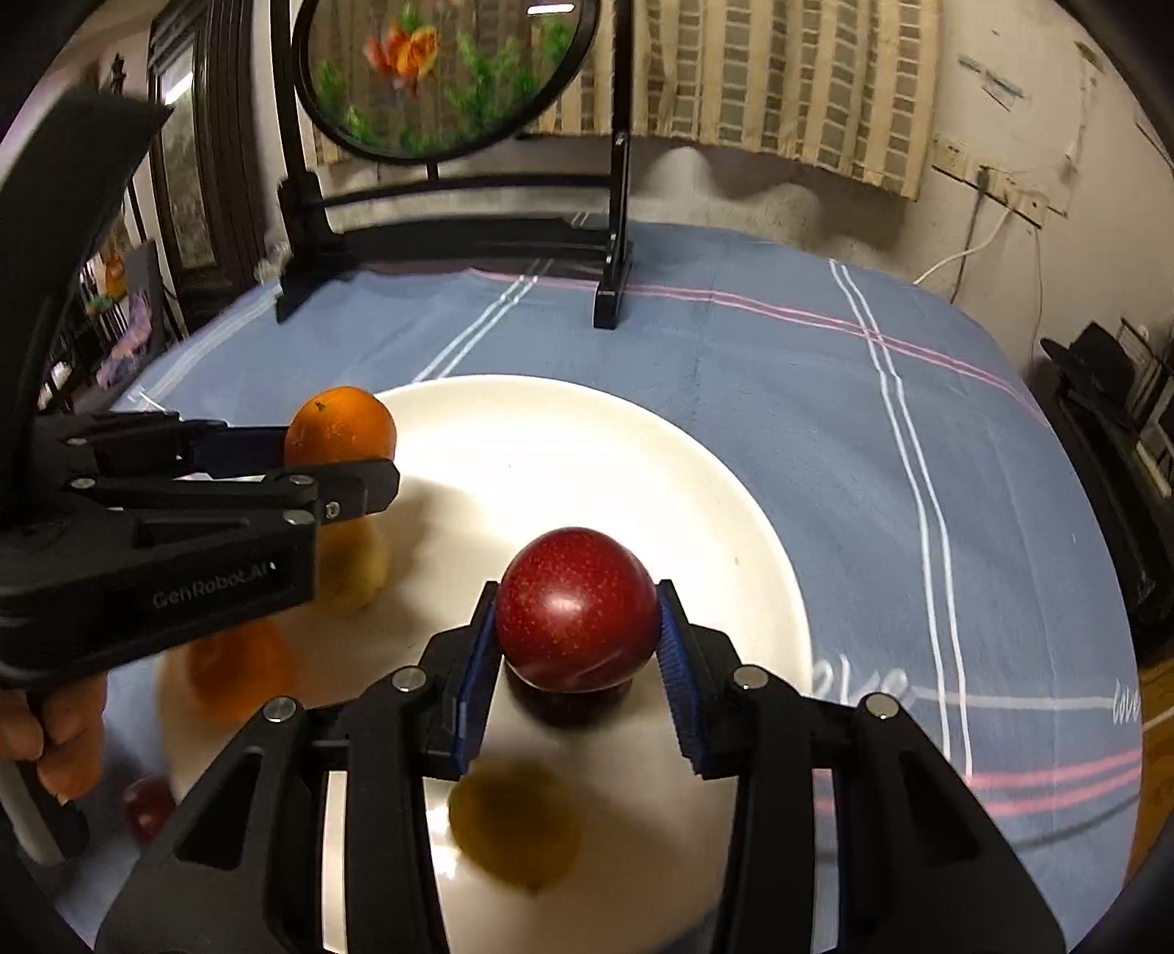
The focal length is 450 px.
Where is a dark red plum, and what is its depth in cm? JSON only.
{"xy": [577, 607], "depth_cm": 9.1}
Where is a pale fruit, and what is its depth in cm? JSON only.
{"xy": [355, 569], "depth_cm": 15.3}
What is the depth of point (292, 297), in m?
0.378
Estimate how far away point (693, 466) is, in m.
0.185
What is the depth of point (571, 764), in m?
0.129
